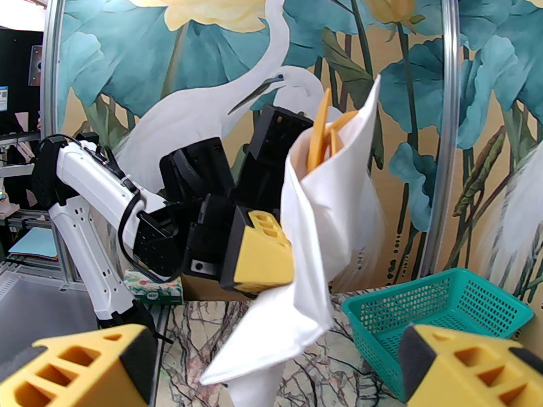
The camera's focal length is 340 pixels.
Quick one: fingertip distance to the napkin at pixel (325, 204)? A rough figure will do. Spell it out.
eight centimetres
